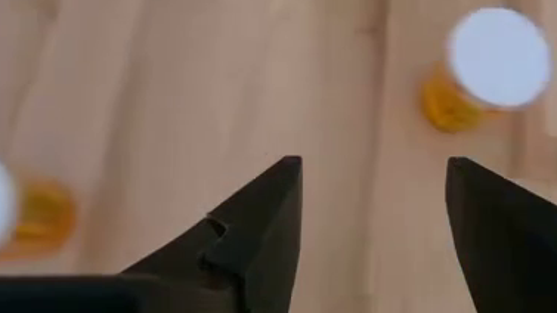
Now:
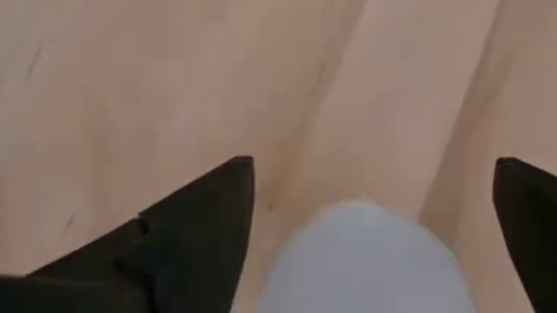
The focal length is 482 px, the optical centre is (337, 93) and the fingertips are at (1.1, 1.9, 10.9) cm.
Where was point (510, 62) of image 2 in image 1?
[148, 64]
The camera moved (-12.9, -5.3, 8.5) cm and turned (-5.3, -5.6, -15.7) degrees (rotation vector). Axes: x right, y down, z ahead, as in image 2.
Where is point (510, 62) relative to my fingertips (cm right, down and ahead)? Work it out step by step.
Match in image 1: (148, 64)
Lens distortion: small
With the camera's turn undone = (148, 64) rotated by (5.3, 5.6, 15.7) degrees = (218, -22)
Disparity in x = 218 - 510 = -292 px
Pixels from centre = 218 - 337 = -119 px
Depth = (focal length * move right - pixels from centre * move ahead) / disparity = (482 * (-12.9) - (-119) * 8.5) / (-292) = (-6217.8 - (-1011.5)) / (-292) = -5206.3 / (-292) = 17.8 cm
Right of the camera = (x - centre x) * depth / focal length = (510 - 337) * 17.8 / 482 = 6.4 cm
Down from the camera = (y - centre y) * depth / focal length = (62 - 93) * 17.8 / 482 = -1.1 cm
Offset = (right, down, depth) - fingertips = (6.4, -1.1, 17.8) - (1.1, 1.9, 10.9) = (5.3, -3.0, 6.9) cm
Between the fingers? no
